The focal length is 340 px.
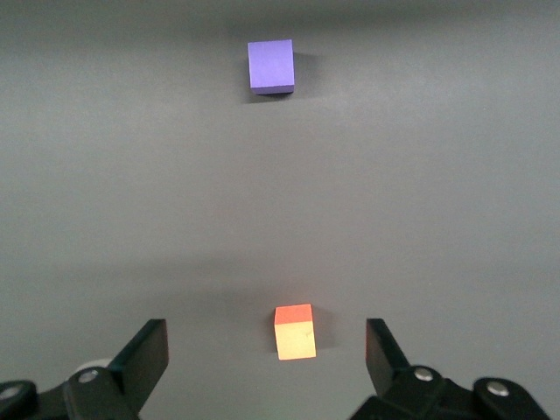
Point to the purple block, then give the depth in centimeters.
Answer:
(269, 66), 46.7 centimeters

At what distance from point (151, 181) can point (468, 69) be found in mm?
529

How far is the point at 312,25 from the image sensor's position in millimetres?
510

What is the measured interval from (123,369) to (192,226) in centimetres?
46.3

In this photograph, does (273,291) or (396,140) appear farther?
(273,291)

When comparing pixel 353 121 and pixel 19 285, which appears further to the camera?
pixel 19 285

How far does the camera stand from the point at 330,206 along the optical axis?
1.823ft

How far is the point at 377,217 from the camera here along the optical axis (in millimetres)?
556

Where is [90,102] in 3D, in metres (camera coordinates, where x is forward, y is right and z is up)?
(0.537, -0.307, 0.174)

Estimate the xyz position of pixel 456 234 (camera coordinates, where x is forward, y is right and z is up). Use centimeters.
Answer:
(55.8, 28.8, -3.9)

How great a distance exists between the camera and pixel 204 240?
22.46 inches

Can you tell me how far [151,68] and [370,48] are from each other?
13.38 inches

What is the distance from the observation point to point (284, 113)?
53.3 cm

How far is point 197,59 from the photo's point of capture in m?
0.522

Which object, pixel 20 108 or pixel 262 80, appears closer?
pixel 262 80

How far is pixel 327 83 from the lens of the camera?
523mm

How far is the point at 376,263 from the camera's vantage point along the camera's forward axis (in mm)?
570

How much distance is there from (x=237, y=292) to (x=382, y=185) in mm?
303

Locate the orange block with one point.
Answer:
(295, 332)
